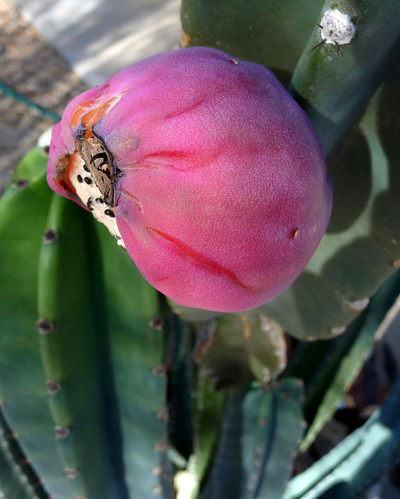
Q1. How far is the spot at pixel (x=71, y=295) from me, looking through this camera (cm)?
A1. Roughly 26.9 centimetres.

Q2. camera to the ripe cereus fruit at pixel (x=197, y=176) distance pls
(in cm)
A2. Roughly 17.5 centimetres.

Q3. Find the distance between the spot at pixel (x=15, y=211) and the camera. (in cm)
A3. Roughly 27.3 centimetres.

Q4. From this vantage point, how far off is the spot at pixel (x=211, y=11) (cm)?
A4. Roughly 23.0 centimetres.

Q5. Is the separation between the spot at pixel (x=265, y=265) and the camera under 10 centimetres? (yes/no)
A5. No.

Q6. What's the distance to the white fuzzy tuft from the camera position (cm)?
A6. Roughly 18.3 centimetres.

